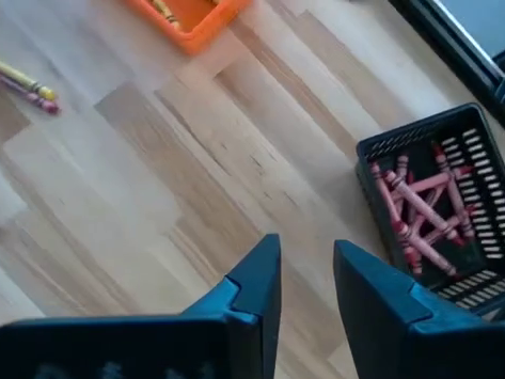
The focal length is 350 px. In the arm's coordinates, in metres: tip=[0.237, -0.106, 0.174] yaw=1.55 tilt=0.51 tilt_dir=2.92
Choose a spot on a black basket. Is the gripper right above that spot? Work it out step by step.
Black basket: at (447, 203)
Going straight down, the gripper lands at: (270, 245)
Error right in the image ≈ 0.161 m
Error up in the image ≈ 0.038 m
Image right, in the arm's axes = (cos(yaw), sin(yaw)) = (cos(1.55), sin(1.55)) = (0.021, 1.000)
Image up, in the arm's axes = (-sin(yaw), cos(yaw)) = (-1.000, 0.021)
Move = error right × image right + error up × image up = 0.161 × (0.021, 1.000) + 0.038 × (-1.000, 0.021) = (-0.035, 0.162) m
New position = tip + move = (0.237, -0.106) + (-0.035, 0.162) = (0.202, 0.056) m
Distance to move = √((-0.035)² + 0.162²) = 0.166 m
Lined up (within 0.02 m)? 0.166 ≥ 0.02, so no
